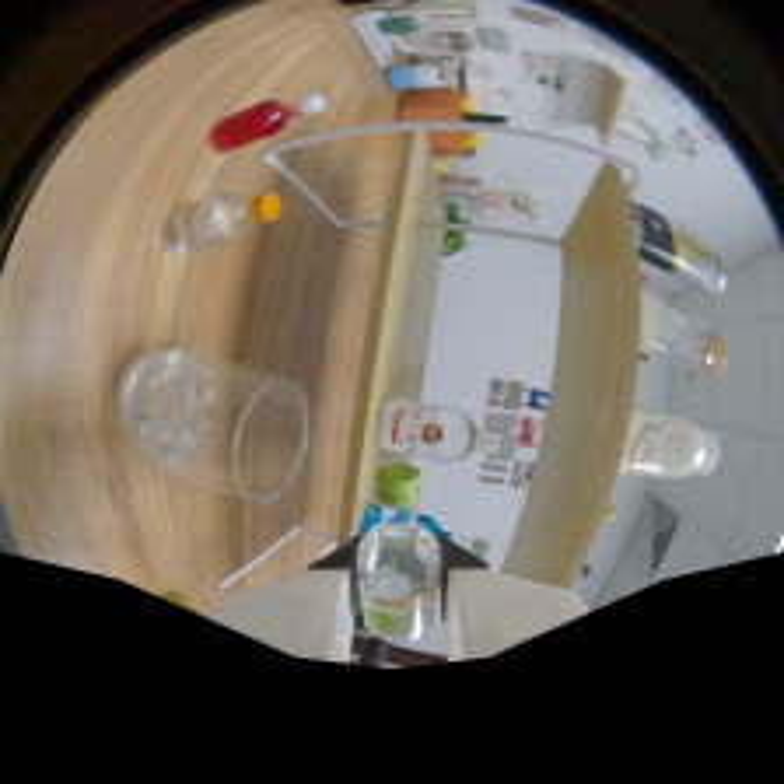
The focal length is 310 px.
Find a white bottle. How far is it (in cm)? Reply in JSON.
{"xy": [404, 425], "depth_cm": 20.3}
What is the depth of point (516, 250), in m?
1.815
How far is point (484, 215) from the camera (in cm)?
133.6
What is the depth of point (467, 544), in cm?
21.0
